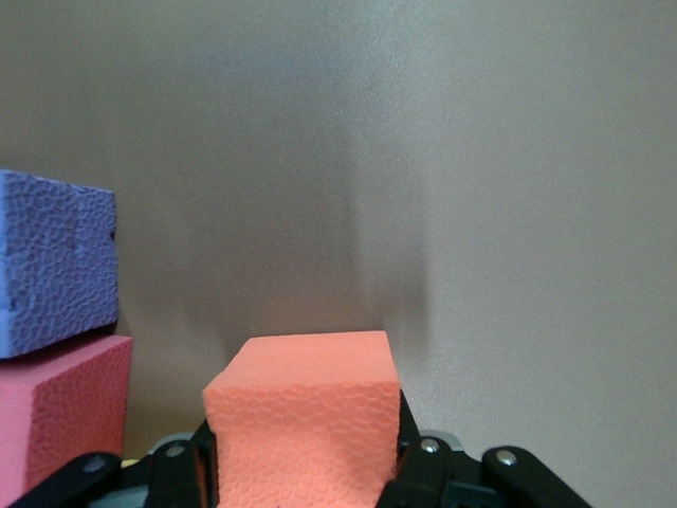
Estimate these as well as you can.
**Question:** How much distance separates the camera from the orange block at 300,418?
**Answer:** Roughly 11.6 cm.

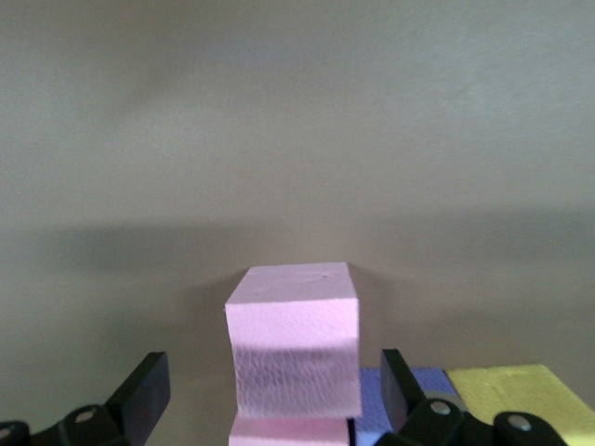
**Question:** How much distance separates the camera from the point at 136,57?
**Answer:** Roughly 21.1 cm.

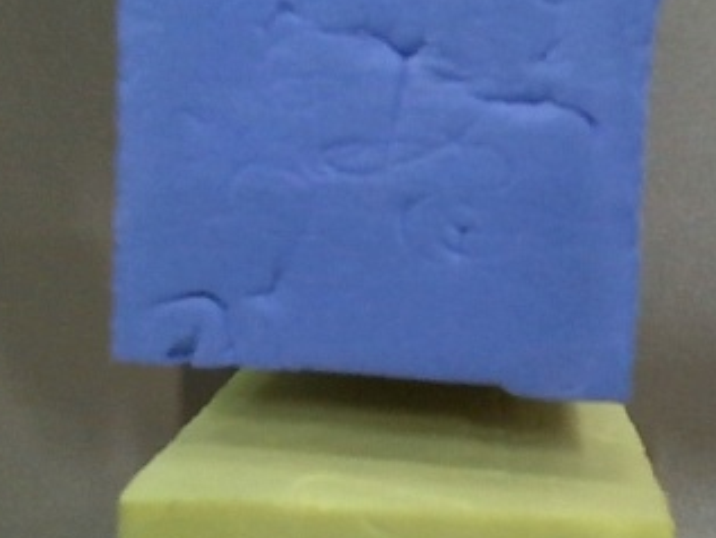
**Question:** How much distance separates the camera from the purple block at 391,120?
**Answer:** Roughly 9.6 cm.

